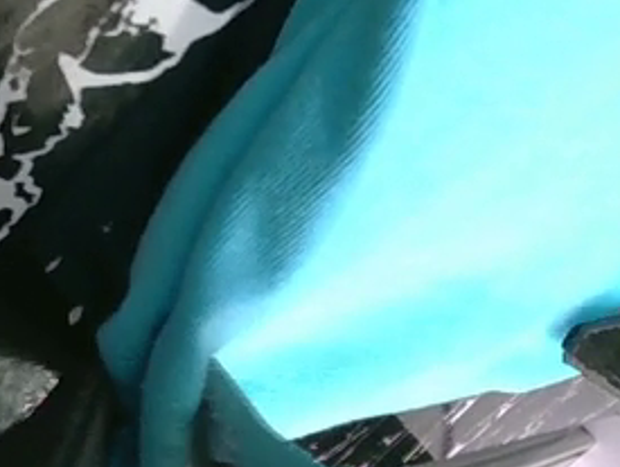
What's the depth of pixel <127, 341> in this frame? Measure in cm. 12.5
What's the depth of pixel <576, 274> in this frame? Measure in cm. 24.6
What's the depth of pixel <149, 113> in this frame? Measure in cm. 10.9
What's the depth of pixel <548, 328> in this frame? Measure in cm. 26.2
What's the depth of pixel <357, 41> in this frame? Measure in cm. 10.8
